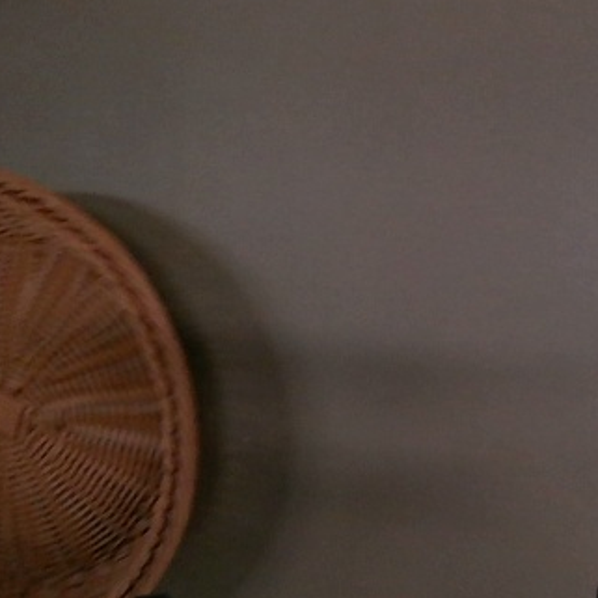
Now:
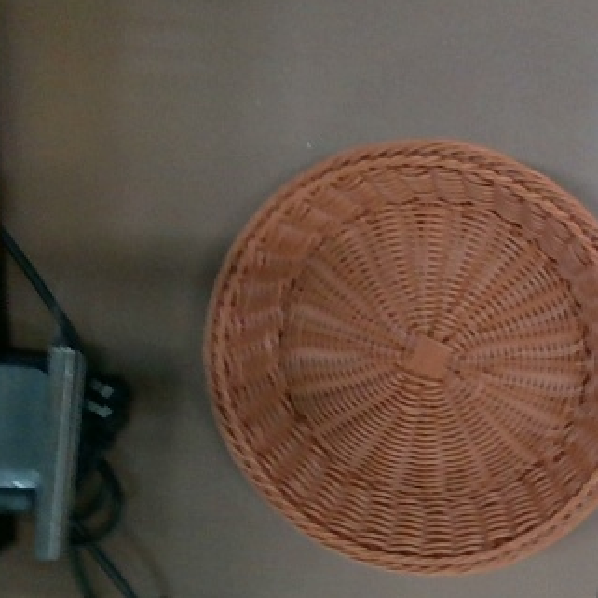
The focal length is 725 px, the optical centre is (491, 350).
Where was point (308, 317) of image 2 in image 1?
out of view
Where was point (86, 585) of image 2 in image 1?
out of view
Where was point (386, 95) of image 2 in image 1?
out of view
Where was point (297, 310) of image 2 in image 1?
out of view
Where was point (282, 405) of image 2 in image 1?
out of view
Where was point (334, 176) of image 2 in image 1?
out of view
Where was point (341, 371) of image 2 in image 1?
out of view
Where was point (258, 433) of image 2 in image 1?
out of view
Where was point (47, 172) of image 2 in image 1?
out of view
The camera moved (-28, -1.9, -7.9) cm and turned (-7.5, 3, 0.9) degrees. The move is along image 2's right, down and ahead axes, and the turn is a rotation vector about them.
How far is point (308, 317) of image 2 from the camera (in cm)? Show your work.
Match in image 1: out of view, so can't triangulate
Estimated depth ≈ 50.7 cm
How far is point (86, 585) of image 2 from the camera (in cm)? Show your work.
Match in image 1: out of view, so can't triangulate
Estimated depth ≈ 58.1 cm
